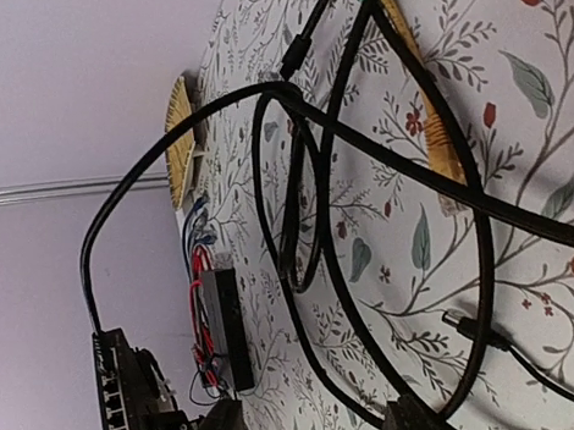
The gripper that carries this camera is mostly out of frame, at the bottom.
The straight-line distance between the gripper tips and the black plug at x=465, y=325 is 0.101 m.
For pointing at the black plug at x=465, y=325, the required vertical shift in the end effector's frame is down.
